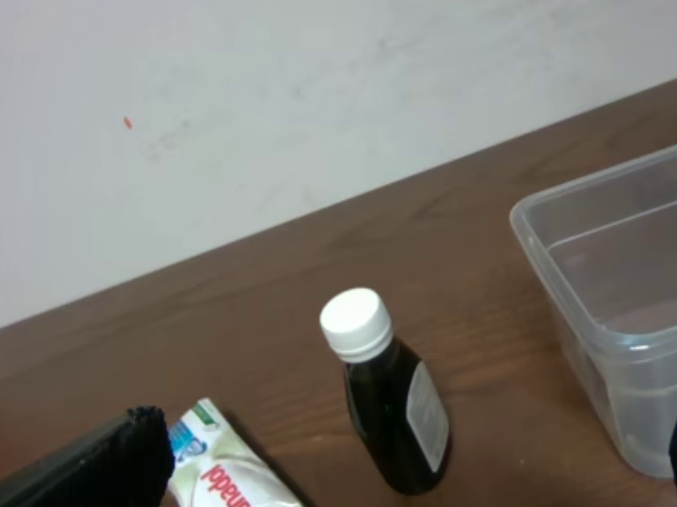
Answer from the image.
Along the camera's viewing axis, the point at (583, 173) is 0.476 meters out.
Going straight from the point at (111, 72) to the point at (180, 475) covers 0.414 meters.
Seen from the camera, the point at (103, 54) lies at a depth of 0.549 meters.
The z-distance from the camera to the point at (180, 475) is 0.315 meters.
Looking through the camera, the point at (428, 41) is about 0.541 meters away.
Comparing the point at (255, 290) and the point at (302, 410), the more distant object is the point at (255, 290).
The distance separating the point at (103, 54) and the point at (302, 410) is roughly 0.408 meters.
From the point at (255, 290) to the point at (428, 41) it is 0.311 meters.
